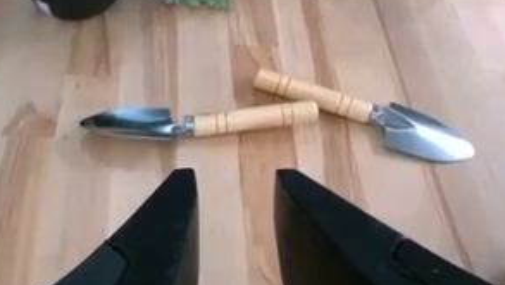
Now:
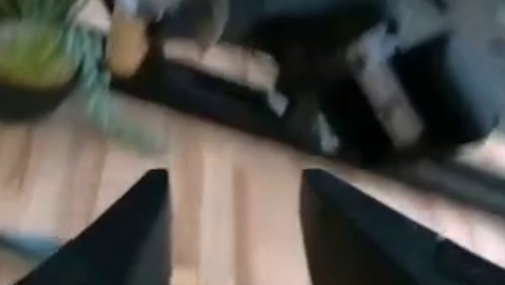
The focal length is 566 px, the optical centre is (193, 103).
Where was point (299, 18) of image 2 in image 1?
moved
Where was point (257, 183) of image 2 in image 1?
[329, 7]
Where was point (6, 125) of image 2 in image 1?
[80, 21]
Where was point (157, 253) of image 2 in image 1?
on the gripper
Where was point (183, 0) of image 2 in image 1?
moved
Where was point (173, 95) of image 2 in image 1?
out of view
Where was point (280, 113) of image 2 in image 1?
out of view
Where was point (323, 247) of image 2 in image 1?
on the gripper
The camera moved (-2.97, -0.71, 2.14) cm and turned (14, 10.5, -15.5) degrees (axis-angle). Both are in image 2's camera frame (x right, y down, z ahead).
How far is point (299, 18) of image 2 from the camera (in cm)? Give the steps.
Same point in image 1: it moved, so can't triangulate
Depth by eye ≈ 18.2 cm
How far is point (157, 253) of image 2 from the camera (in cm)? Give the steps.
Same point in image 1: it moves with the camera, so can't triangulate
Depth by eye ≈ 8.5 cm
